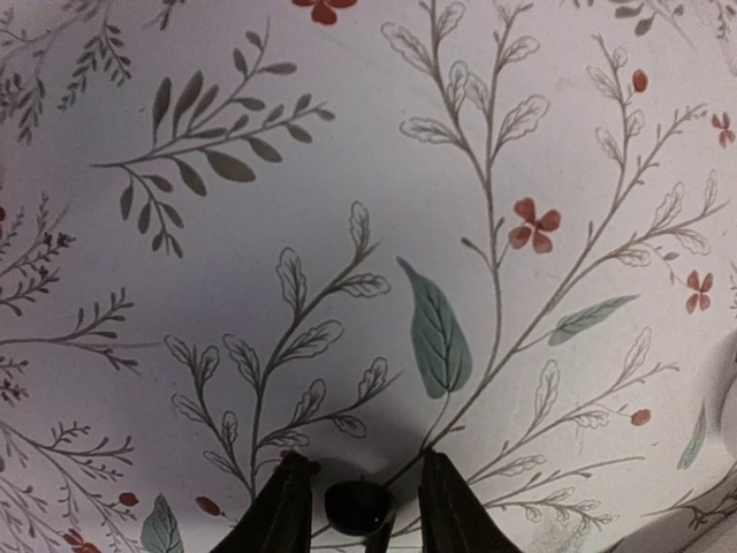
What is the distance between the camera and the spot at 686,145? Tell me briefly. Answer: The estimated depth of the spot at 686,145 from the camera is 8.6 cm.
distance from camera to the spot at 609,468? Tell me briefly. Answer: The estimated depth of the spot at 609,468 from the camera is 9.4 cm.
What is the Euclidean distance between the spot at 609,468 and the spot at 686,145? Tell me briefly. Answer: The 3D distance between the spot at 609,468 and the spot at 686,145 comes to 10.0 cm.
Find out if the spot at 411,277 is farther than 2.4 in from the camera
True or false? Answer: True.
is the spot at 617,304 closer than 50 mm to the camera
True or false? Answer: False.
